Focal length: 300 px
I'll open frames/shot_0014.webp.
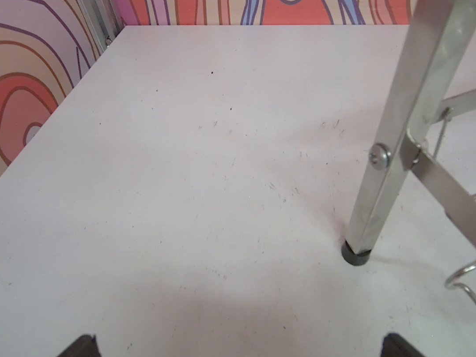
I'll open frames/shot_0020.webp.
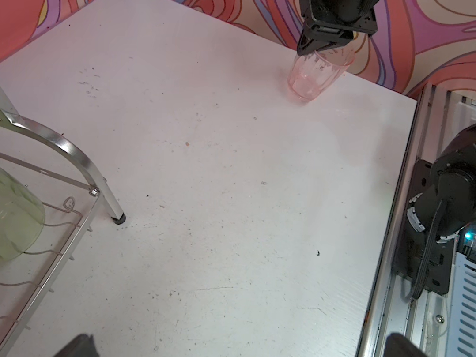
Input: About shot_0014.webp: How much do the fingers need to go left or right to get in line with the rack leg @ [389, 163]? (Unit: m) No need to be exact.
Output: Right 0.06 m.
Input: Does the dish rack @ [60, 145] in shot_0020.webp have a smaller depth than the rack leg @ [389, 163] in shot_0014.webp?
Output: No.
